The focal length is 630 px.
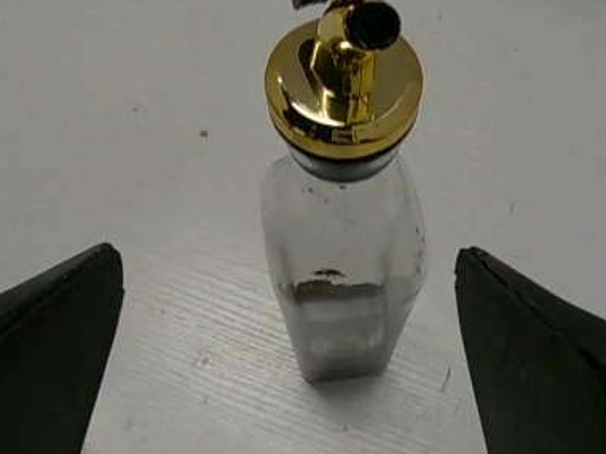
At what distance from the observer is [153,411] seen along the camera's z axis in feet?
1.214

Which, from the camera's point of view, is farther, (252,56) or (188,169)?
(252,56)

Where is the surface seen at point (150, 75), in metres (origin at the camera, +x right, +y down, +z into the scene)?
(-0.113, -0.113, 0.460)

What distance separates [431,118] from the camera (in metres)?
0.434

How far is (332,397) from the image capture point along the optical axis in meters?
0.367

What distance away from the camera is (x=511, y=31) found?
0.458 m

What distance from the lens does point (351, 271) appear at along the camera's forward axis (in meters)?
0.193

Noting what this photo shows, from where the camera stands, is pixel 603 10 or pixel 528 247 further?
pixel 603 10

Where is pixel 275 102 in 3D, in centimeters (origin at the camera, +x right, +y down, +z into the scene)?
(-0.6, -2.7, 13.3)

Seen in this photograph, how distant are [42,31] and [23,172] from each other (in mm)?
125

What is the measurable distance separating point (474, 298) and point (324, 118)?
0.050 meters

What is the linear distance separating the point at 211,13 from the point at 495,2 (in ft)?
0.722

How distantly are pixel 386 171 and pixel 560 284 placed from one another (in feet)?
0.872

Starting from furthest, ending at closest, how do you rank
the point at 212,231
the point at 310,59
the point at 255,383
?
the point at 212,231, the point at 255,383, the point at 310,59

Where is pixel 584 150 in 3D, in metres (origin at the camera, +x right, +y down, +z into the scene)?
(0.192, -0.052, 0.418)

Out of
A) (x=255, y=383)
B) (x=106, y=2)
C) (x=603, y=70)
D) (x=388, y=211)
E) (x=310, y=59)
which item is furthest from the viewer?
(x=106, y=2)

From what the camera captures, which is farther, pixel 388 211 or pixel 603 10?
pixel 603 10

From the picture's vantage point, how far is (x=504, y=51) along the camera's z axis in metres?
0.451

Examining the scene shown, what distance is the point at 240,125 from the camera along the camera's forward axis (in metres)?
0.440

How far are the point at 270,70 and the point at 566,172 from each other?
332mm

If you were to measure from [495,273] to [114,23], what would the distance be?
17.18 inches

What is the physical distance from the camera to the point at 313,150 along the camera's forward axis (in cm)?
13.3

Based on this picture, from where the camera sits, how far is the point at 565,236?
1.300ft
